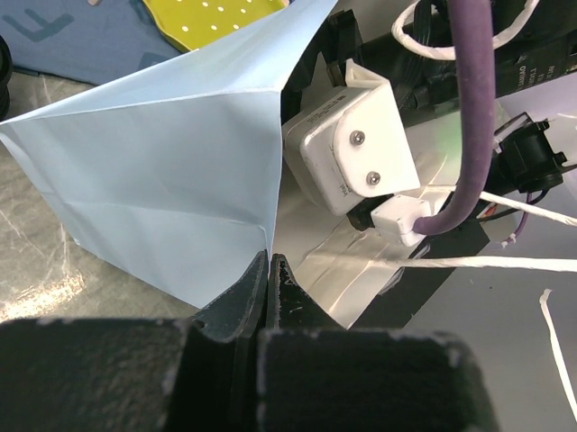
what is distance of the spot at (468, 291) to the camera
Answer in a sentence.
From the lens, the spot at (468, 291) is about 49.5 centimetres away.
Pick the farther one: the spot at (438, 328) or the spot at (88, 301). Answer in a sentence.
Out of the spot at (438, 328) and the spot at (88, 301), the one further from the camera is the spot at (438, 328).
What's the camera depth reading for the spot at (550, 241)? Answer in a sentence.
The spot at (550, 241) is at a depth of 61.8 centimetres.
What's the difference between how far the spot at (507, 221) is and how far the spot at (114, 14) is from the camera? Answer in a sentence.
Compared with the spot at (114, 14), the spot at (507, 221) is farther from the lens by 17.7 centimetres.
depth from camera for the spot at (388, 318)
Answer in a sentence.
The camera sees the spot at (388, 318) at a depth of 42.5 centimetres.
